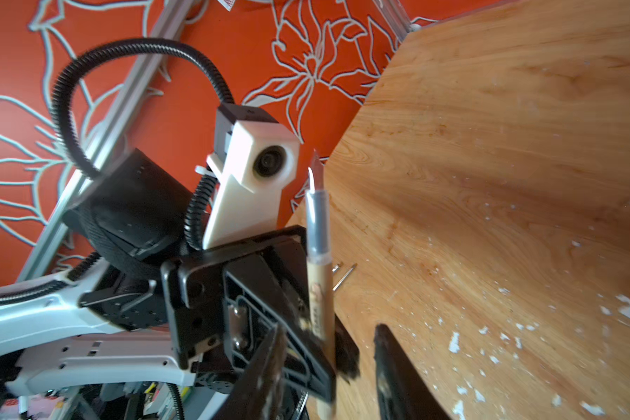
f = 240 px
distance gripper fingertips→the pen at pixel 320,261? That's about 3 centimetres.
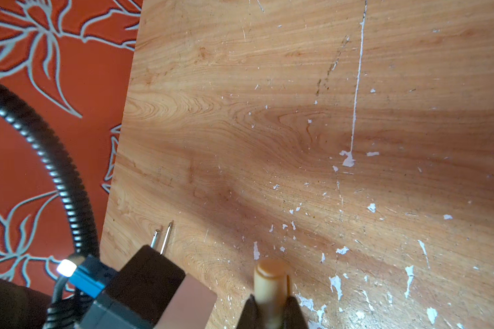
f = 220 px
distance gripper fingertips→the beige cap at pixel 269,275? That's about 2 centimetres.
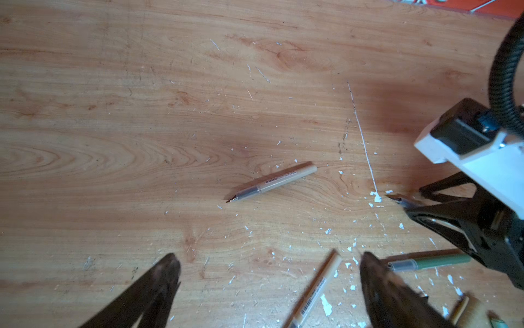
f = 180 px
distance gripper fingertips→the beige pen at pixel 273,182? That's about 14 centimetres.
